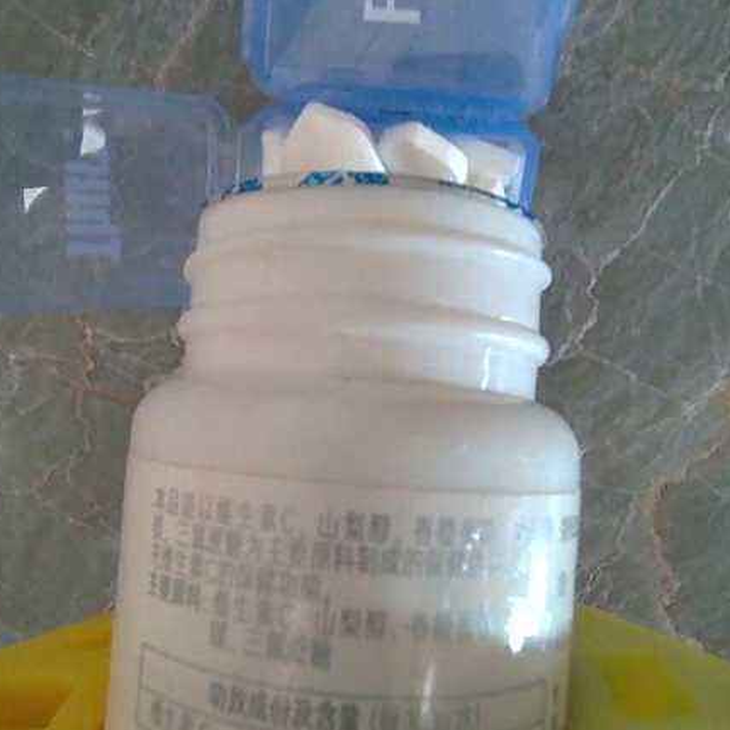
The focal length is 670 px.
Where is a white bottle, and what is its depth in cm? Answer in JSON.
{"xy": [353, 477], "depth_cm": 5.0}
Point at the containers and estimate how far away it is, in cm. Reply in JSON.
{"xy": [394, 36], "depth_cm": 8.3}
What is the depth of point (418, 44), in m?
0.084
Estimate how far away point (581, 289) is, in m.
0.112
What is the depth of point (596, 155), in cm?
10.5
